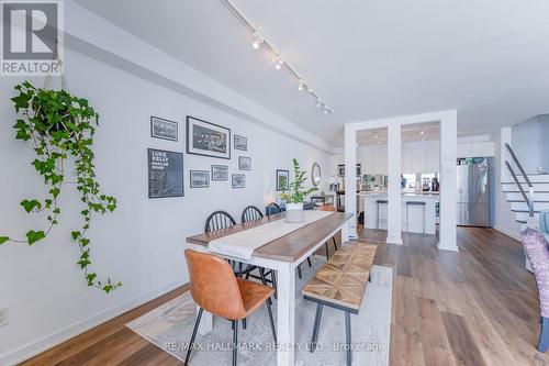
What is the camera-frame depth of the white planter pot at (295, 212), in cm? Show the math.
Opposite edges: (294, 202), (294, 222)
Actual size across the view ≈ 21.7 cm
Size in the image = 222 - 202 = 20 px
Focal length ≈ 210 px
Distance from the camera = focal length · actual size / size in the image = 210 · 21.7 / 20 = 227.8 cm
